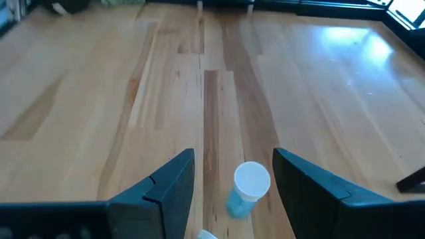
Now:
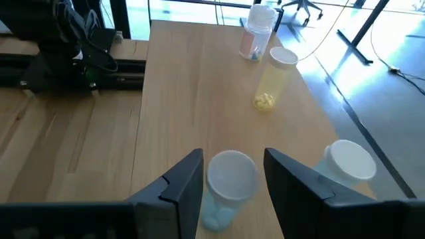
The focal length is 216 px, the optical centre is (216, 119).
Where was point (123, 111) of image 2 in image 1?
[276, 23]
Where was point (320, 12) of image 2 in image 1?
out of view
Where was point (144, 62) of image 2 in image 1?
out of view
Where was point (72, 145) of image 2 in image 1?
[250, 40]
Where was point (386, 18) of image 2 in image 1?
out of view
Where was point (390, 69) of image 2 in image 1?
out of view
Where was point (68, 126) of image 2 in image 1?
[240, 29]
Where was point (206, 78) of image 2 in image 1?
out of view
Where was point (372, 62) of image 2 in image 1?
out of view
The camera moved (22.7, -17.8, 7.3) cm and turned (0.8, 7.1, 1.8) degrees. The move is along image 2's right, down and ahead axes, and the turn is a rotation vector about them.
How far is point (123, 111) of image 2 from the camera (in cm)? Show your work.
Match in image 1: (276, 23)
Lens distortion: small
Without the rotation = (276, 23) rotated by (-0.8, -7.1, -1.8) degrees = (245, 28)
Shift in x = 245 - 123 = 122 px
Pixels from centre = 245 - 216 = 29 px
Depth = (focal length * move right - pixels from centre * move ahead) / shift = (216 * 22.7 - 29 * 7.3) / 122 = (4903.2 - 211.7) / 122 = 4691.5 / 122 = 38.5 cm
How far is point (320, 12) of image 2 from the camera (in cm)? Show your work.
Match in image 1: out of view, so can't triangulate
Depth by eye ~ 298.9 cm
